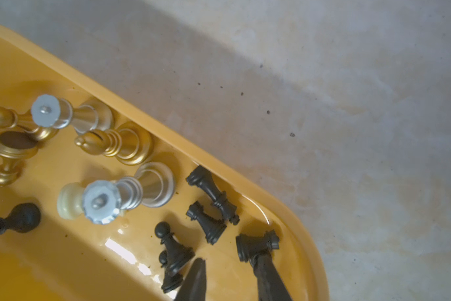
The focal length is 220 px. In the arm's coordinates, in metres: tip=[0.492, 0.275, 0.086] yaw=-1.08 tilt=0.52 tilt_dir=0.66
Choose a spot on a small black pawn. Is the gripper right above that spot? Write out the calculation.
Small black pawn: pixel (21, 221)
Spot straight below the gripper: (243, 213)
Error right in the picture ≈ -0.163 m
Error up in the picture ≈ -0.007 m
Picture right, in the arm's axes = (cos(yaw), sin(yaw)) = (cos(-1.08), sin(-1.08)) = (0.471, -0.882)
Picture up, in the arm's axes = (-sin(yaw), cos(yaw)) = (0.882, 0.471)
Move = error right × picture right + error up × picture up = -0.163 × (0.471, -0.882) + (-0.007) × (0.882, 0.471) = (-0.083, 0.140) m
New position = tip + move = (0.492, 0.275) + (-0.083, 0.140) = (0.409, 0.415) m
Length of the move = √((-0.083)² + 0.140²) = 0.163 m
Lined up (within 0.02 m)? 0.163 ≥ 0.02, so no
